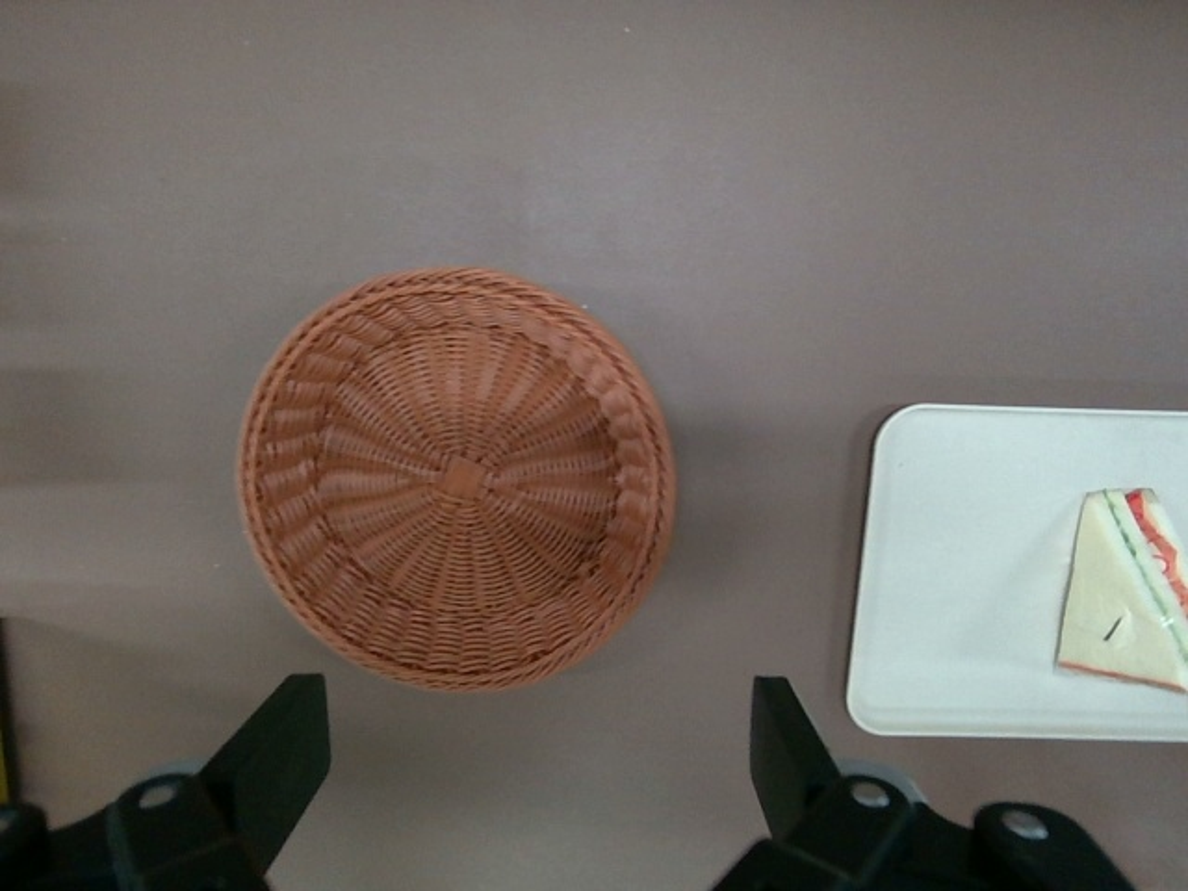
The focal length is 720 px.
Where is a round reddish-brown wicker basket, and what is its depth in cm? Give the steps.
Position in the image: (459, 477)
Endpoints: (240, 479), (674, 479)
Apparent span = 674 - 240 = 434 px
True span: about 29.0 cm
Distance from the camera = focal length * true span / apparent span = 720 * 29.0 / 434 = 48.1 cm
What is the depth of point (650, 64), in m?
0.480
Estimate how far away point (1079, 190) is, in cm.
49.5
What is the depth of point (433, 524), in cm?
53.3
